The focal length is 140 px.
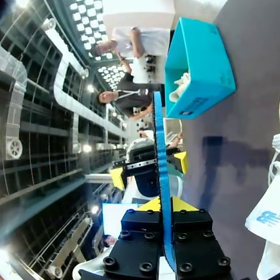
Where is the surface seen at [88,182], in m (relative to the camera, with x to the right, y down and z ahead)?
(-2.582, 1.988, 6.006)

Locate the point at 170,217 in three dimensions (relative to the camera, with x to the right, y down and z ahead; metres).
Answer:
(0.018, 0.051, 0.076)

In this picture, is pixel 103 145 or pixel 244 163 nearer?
pixel 244 163

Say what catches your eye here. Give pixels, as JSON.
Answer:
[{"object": "insole", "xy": [158, 143]}]

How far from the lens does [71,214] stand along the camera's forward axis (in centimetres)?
457.0

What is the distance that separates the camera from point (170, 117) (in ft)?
2.001

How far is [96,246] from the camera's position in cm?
487.8

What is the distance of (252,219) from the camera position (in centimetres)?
7.5

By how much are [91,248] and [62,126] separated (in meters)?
5.700

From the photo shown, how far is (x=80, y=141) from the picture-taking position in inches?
234.62

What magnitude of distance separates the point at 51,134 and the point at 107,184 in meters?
4.301

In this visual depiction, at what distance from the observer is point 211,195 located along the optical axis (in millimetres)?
435

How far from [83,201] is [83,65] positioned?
6.442 metres

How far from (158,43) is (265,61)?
1503 mm

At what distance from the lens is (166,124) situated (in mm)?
2237

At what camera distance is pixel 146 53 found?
1.483 meters

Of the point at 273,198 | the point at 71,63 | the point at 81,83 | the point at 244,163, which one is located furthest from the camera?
the point at 81,83

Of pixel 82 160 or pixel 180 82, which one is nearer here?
pixel 180 82
